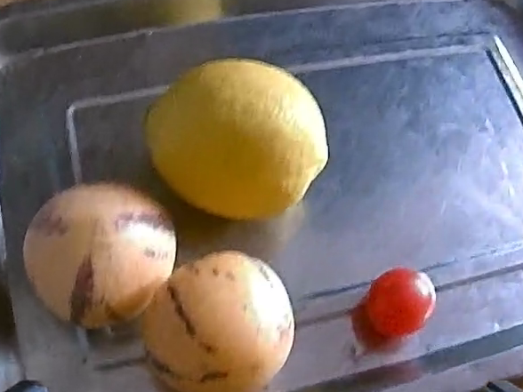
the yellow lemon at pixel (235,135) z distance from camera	214 mm.
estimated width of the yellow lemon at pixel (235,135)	59 mm.
